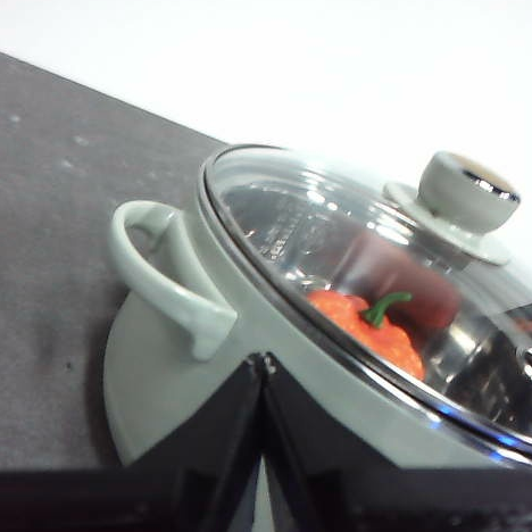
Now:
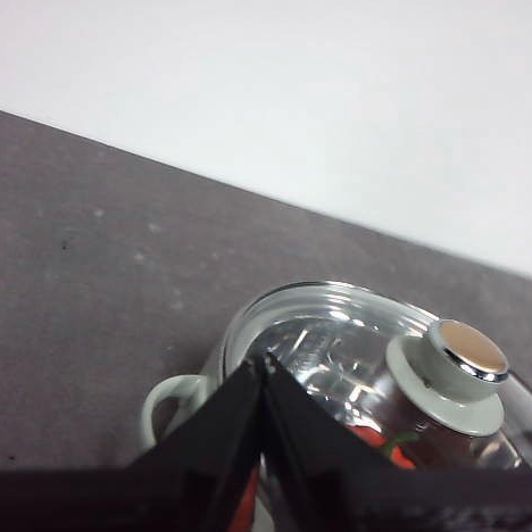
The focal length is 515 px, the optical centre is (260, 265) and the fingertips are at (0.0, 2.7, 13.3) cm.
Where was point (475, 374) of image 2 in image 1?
[492, 191]
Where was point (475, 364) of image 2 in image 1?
[491, 182]
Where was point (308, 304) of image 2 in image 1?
[276, 176]
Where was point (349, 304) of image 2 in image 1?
[321, 185]
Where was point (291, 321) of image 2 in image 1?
[260, 193]
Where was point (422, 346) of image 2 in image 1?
[426, 179]
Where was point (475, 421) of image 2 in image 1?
[485, 249]
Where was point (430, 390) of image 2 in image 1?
[439, 220]
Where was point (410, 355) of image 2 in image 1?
[412, 192]
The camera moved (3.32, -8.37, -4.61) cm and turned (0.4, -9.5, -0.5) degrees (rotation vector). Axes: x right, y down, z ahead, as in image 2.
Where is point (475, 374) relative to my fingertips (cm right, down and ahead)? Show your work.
Same point in image 1: (492, 191)
Lens distortion: small
With the camera's turn undone = (492, 191) rotated by (-0.4, 9.5, 0.5) degrees = (605, 190)
Shift in y = 190 - 374 = -184 px
Pixels from centre = 190 - 265 = -75 px
Depth = (focal length * move down - pixels from centre * move ahead) / shift = (515 * (-8.37) - (-75) * (-4.61)) / (-184) = (-4310.55 - 345.75) / (-184) = -4656.3 / (-184) = 25.3 cm
Right of the camera ~ 10.4 cm
Down from the camera ~ 5.3 cm
From the fingertips = (right, down, depth) - fingertips = (10.4, 5.3, 25.3) - (0.0, 2.7, 13.3) = (10.4, 2.6, 12.0) cm
Between the fingers? no
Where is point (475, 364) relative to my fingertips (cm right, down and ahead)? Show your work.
Same point in image 1: (491, 182)
Lens distortion: small
With the camera's turn undone = (491, 182) rotated by (-0.4, 9.5, 0.5) degrees = (603, 180)
Shift in y = 180 - 364 = -184 px
Pixels from centre = 180 - 265 = -85 px
Depth = (focal length * move down - pixels from centre * move ahead) / shift = (515 * (-8.37) - (-85) * (-4.61)) / (-184) = (-4310.55 - 391.85) / (-184) = -4702.4 / (-184) = 25.6 cm
Right of the camera = (x - centre x) * depth / focal length = (475 - 260) * 25.6 / 515 = 10.7 cm
Down from the camera = (y - centre y) * depth / focal length = (364 - 265) * 25.6 / 515 = 4.9 cm
From the fingertips = (right, down, depth) - fingertips = (10.7, 4.9, 25.6) - (0.0, 2.7, 13.3) = (10.7, 2.2, 12.3) cm
Between the fingers? no
